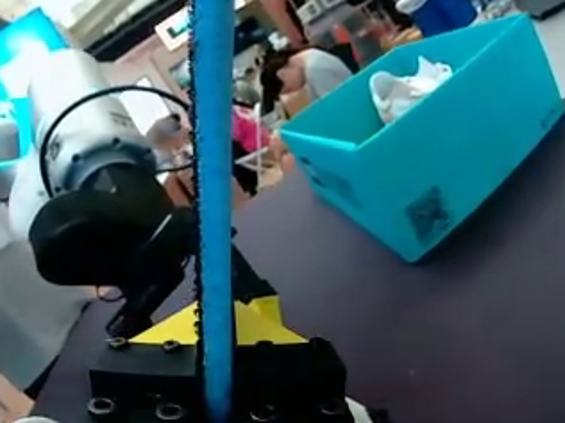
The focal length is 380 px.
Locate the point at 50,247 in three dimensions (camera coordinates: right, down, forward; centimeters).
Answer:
(-13.3, 2.4, 19.0)

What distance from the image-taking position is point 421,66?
21.05 inches

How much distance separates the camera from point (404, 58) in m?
0.637

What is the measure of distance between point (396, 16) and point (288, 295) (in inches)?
250.55

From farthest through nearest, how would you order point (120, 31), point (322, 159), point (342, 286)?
point (120, 31) → point (322, 159) → point (342, 286)

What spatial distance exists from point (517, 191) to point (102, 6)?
691.6 centimetres

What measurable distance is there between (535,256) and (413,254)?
0.429ft

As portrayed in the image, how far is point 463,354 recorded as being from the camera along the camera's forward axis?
248 mm

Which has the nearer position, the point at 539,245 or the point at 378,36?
the point at 539,245

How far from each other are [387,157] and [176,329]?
28.3 centimetres

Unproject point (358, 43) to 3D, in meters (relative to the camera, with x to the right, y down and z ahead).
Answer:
(1.106, -2.244, 4.724)

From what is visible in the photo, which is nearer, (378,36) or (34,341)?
(34,341)

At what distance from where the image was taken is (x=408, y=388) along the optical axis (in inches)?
9.98

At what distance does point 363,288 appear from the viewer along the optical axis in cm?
39.3

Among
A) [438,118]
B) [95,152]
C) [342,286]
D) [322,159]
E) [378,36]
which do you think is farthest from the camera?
[378,36]

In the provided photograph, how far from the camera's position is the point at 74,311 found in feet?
2.808

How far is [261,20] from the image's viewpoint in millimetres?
6261

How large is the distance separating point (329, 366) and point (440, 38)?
58.6cm

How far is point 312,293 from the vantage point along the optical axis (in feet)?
1.445

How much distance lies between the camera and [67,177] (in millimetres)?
261

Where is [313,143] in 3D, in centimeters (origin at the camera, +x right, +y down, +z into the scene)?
(3.9, -8.2, 45.5)

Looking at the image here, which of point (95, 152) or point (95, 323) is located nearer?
point (95, 152)

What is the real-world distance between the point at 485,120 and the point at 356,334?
9.88 inches
